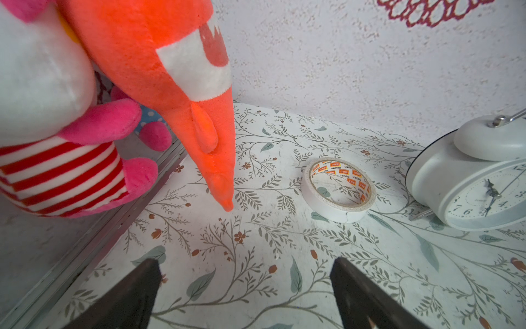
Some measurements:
Operator: With zero at the image's left edge, would a horizontal ruler reading at the tape roll exceed one at the white alarm clock?
Robot: No.
Operator: Is 'go left' good advice for getting the gripper to the tape roll, judging by the camera view?
Robot: No.
Operator: Gripper's leading side when heading for the white alarm clock, camera view: left or right?
Robot: Right.
